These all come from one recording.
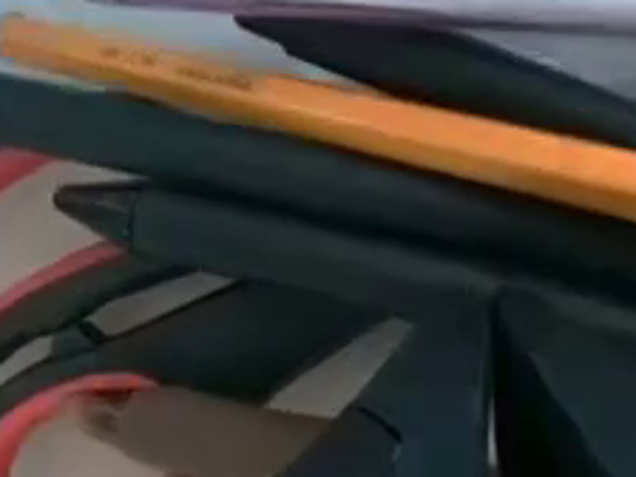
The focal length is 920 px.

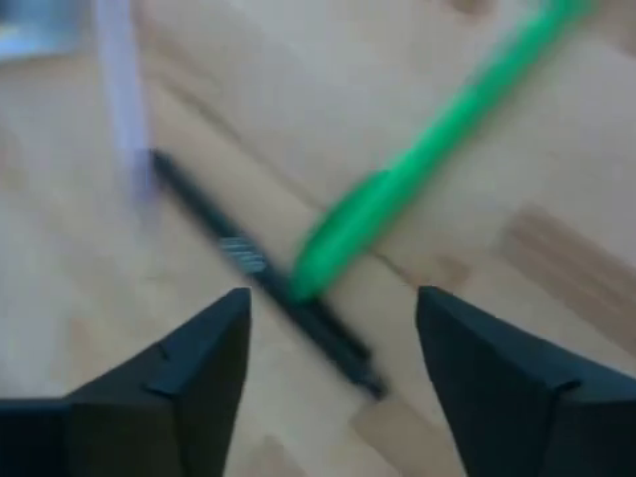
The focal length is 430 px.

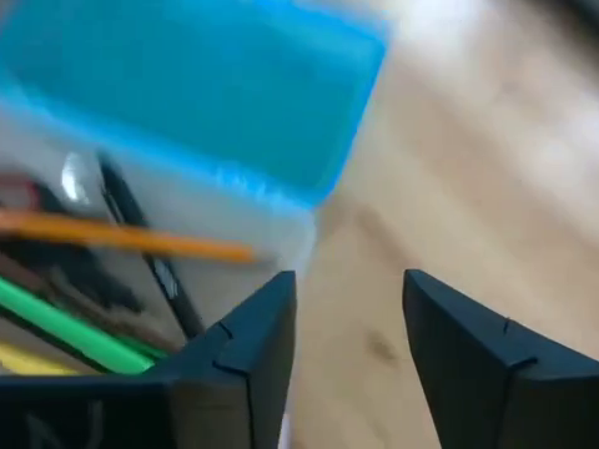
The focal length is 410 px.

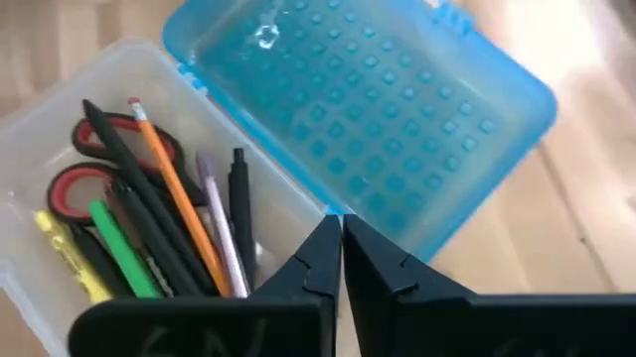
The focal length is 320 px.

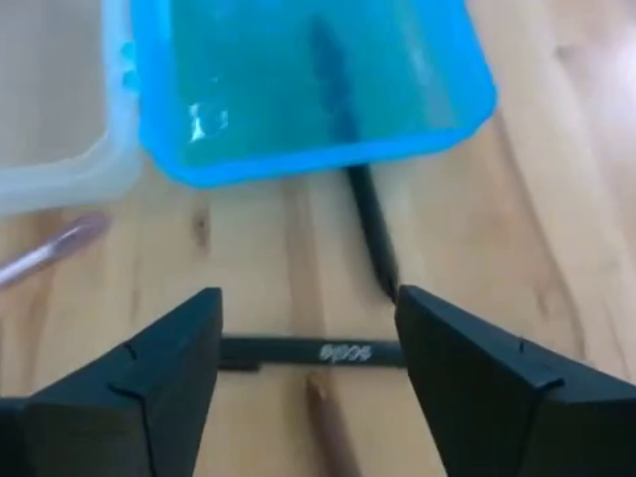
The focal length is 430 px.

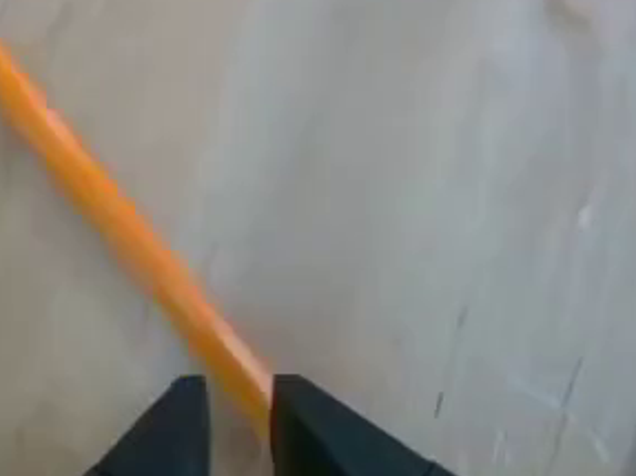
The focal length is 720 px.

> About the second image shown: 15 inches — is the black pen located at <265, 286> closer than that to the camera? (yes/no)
Yes.
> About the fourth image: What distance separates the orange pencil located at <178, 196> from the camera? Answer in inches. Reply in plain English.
From the lens, the orange pencil located at <178, 196> is about 7.1 inches away.
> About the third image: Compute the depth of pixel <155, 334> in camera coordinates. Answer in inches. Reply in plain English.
The depth of pixel <155, 334> is 8.2 inches.
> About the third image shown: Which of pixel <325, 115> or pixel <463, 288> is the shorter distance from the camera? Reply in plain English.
Out of pixel <325, 115> and pixel <463, 288>, closest to the camera is pixel <463, 288>.
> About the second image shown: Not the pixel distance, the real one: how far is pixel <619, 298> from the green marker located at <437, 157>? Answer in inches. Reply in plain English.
Pixel <619, 298> and the green marker located at <437, 157> are 2.5 inches apart.
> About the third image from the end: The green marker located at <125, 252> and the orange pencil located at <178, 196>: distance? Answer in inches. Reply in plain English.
The actual distance between the green marker located at <125, 252> and the orange pencil located at <178, 196> is close to 1.6 inches.
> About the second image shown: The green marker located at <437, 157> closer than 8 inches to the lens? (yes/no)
Yes.
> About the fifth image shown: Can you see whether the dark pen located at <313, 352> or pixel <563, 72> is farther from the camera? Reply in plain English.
Given the dark pen located at <313, 352> and pixel <563, 72>, the farther one from the lens is pixel <563, 72>.
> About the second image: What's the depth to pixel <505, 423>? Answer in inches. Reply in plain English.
Pixel <505, 423> appears at a camera distance of 2.8 inches.
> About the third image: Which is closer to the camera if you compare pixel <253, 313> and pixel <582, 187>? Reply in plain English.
Of pixel <253, 313> and pixel <582, 187>, the camera is closer to pixel <253, 313>.
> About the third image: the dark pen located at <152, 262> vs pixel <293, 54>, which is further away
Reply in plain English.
Ranking the dark pen located at <152, 262> and pixel <293, 54> by depth, the farther comes out as pixel <293, 54>.
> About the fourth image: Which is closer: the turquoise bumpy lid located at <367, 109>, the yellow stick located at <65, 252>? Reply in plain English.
Comparing the turquoise bumpy lid located at <367, 109> with the yellow stick located at <65, 252>, the nearer to the camera is the yellow stick.
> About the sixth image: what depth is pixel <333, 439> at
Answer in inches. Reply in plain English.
The picture puts pixel <333, 439> at a depth of 3.2 inches.
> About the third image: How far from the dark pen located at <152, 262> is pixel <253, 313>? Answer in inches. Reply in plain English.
The actual distance between pixel <253, 313> and the dark pen located at <152, 262> is close to 6.1 inches.
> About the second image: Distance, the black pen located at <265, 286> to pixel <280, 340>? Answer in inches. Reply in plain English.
From the black pen located at <265, 286> to pixel <280, 340> it is 0.9 inches.
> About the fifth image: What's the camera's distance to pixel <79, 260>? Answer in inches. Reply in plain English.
Measured from the camera, pixel <79, 260> is 6.7 inches away.
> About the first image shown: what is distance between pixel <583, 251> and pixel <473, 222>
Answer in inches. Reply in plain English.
From pixel <583, 251> to pixel <473, 222> it is 0.5 inches.
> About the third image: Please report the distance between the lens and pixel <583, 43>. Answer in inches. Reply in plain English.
The distance from the camera to pixel <583, 43> comes out to 11.4 inches.
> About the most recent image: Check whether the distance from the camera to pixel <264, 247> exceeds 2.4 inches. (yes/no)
Yes.
